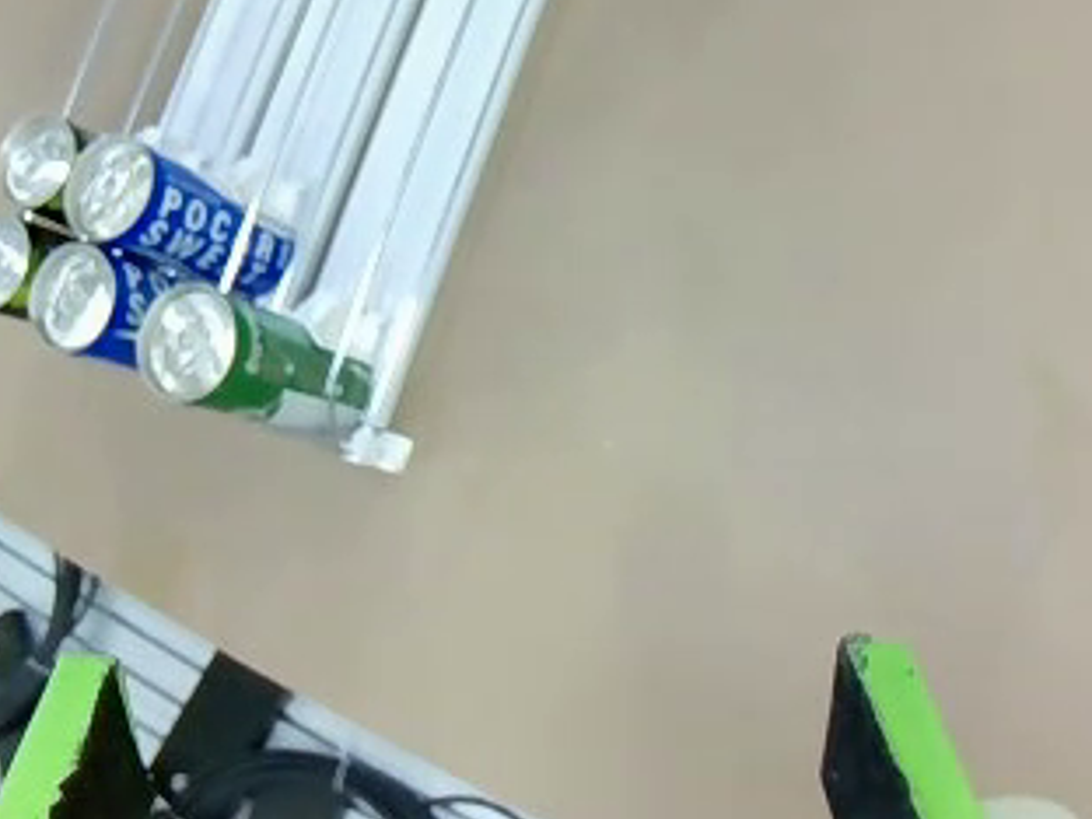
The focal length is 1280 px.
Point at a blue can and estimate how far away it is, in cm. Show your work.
Location: (92, 299)
Endpoints: (79, 356), (112, 257)
Size in the image = √((112 − 79)² + (356 − 257)²) = 104 px
Physical size ≈ 4.8 cm
Distance from the camera = focal length × physical size ÷ size in the image = 1280 × 4.8 ÷ 104 = 59.1 cm
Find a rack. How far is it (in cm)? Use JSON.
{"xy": [334, 96], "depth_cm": 70.0}
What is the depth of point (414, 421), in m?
0.645
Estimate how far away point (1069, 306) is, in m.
0.537
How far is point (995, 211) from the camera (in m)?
0.558
